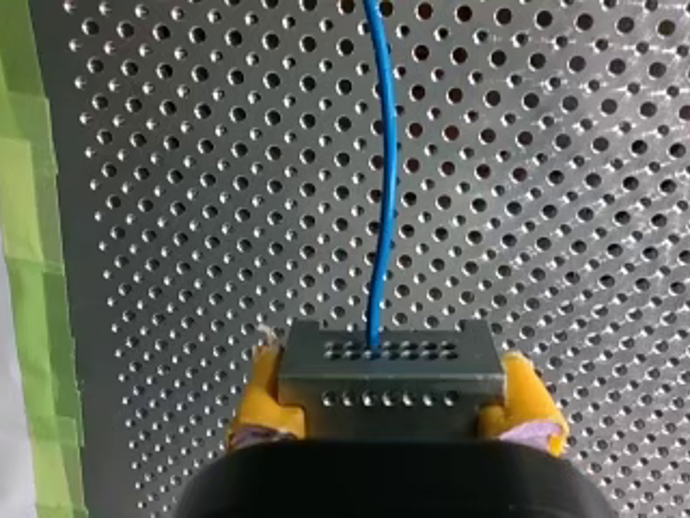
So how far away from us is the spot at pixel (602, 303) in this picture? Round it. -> Close to 15 inches.
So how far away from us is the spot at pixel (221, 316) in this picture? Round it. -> It's 17 inches away.
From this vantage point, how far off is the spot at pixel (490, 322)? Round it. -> Depth: 16 inches.
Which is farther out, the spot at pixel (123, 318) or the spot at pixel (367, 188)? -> The spot at pixel (123, 318) is the more distant one.
